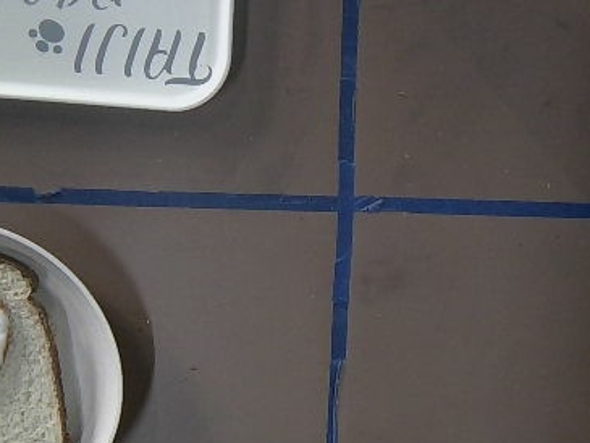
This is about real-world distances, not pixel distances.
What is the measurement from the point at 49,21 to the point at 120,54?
0.044 m

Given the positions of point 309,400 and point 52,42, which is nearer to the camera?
point 52,42

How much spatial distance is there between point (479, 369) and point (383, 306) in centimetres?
7.7

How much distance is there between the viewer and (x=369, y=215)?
0.467 meters

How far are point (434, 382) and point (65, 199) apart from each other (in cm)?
25.9

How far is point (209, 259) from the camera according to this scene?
0.472 metres

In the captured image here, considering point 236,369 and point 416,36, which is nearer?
point 416,36

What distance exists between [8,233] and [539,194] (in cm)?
32.1

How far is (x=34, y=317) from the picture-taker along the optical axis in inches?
18.14

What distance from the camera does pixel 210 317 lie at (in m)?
0.478

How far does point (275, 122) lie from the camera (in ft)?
1.509

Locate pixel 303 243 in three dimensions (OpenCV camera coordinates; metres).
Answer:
(0.005, 0.014, 0.470)

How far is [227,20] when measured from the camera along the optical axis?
0.444m

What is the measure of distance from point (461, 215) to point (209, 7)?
199 millimetres

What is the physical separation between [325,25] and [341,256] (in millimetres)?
142

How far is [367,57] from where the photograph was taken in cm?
45.3

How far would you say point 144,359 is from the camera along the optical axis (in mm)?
482

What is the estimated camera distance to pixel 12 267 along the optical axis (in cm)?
45.8

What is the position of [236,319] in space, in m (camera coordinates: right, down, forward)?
(-0.037, 0.062, 0.478)

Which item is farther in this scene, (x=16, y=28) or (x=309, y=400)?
(x=309, y=400)

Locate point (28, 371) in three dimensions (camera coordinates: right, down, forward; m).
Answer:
(-0.162, 0.091, 0.465)
